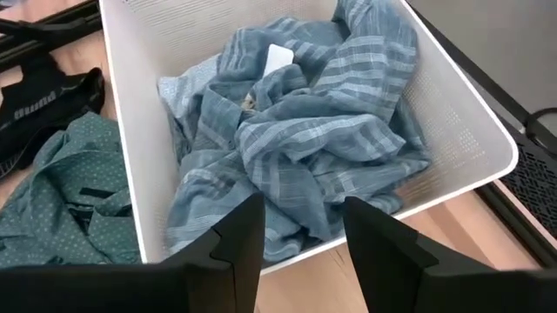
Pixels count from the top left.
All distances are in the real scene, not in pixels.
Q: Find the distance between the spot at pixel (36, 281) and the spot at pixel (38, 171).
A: 41.1 centimetres
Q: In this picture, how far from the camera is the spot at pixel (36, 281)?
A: 3.5 centimetres
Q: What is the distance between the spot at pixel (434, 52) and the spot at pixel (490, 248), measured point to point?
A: 30.3 centimetres
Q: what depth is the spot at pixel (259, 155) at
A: 23.1 centimetres
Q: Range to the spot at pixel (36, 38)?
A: 56.7 centimetres
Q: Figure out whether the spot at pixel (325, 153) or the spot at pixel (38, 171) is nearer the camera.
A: the spot at pixel (325, 153)
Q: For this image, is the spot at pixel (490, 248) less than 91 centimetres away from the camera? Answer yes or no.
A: yes
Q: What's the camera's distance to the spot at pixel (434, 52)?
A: 25.9 centimetres
